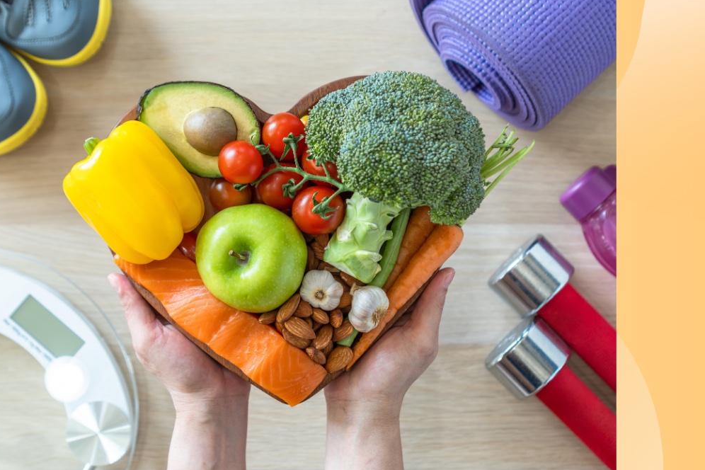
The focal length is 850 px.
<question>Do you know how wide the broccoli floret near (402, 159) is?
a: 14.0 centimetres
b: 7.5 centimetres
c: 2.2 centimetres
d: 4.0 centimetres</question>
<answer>a</answer>
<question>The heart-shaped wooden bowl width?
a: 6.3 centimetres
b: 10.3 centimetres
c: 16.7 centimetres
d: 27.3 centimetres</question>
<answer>d</answer>
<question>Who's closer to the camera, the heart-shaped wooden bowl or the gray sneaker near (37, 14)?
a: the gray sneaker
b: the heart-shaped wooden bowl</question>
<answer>b</answer>
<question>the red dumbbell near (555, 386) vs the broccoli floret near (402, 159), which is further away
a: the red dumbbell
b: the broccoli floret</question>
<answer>a</answer>
